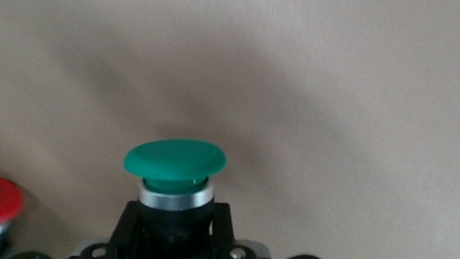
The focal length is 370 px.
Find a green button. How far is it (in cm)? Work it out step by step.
Position in the image: (175, 165)
Edge pixels: (124, 166), (224, 166)
Apparent size = 224 - 124 = 100 px
Actual size ≈ 3.8 cm
Distance from the camera = focal length * actual size / apparent size = 370 * 3.8 / 100 = 14.1 cm
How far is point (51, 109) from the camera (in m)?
0.21
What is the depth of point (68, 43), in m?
0.20
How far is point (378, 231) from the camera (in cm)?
22.1
